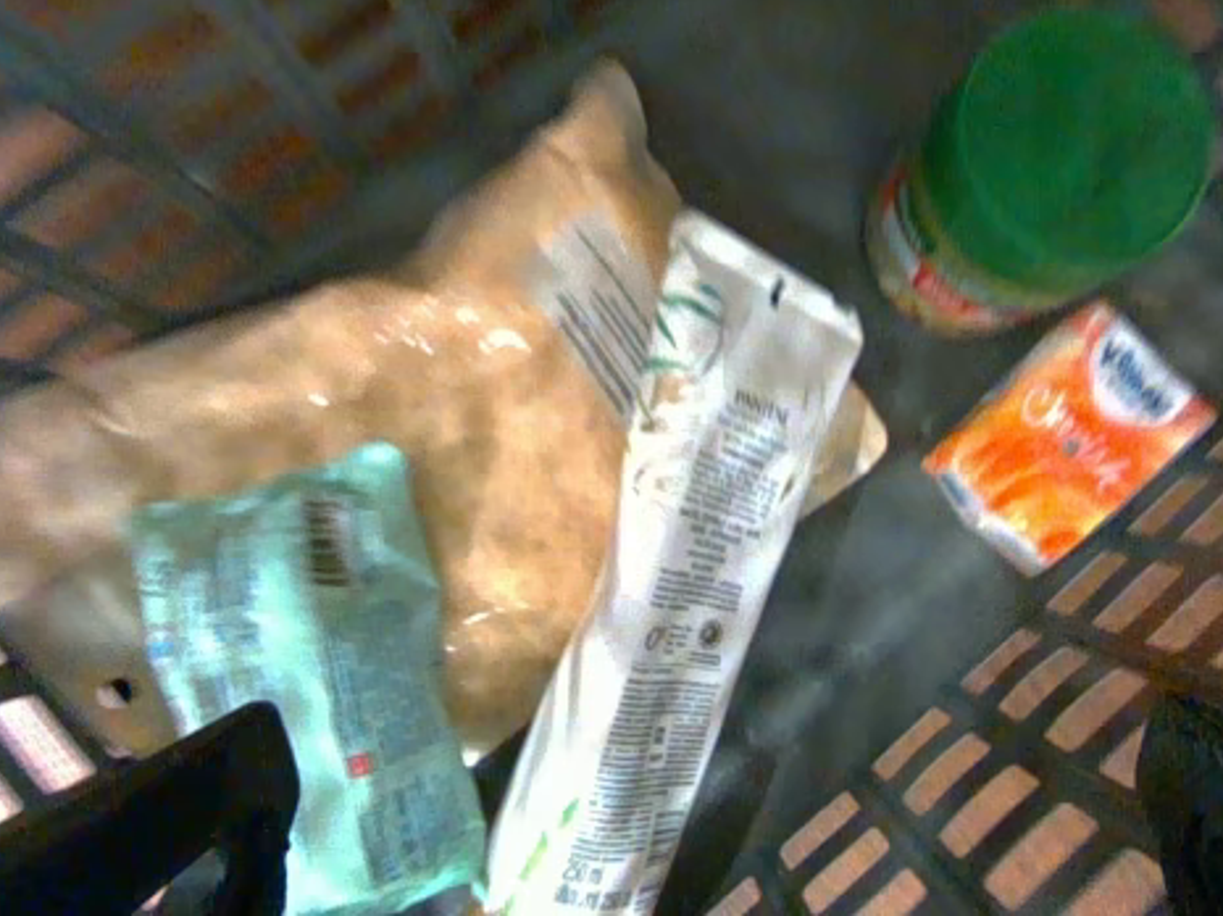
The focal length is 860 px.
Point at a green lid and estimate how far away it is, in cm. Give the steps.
Location: (1069, 143)
Endpoints: (965, 255), (1174, 47)
Apparent size = √((1174 - 965)² + (255 - 47)²) = 295 px
True size ≈ 7.1 cm
Depth = focal length · true size / apparent size = 860 · 7.1 / 295 = 20.7 cm
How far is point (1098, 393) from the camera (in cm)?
26.3
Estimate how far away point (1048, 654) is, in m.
0.241
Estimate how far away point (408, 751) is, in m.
0.213
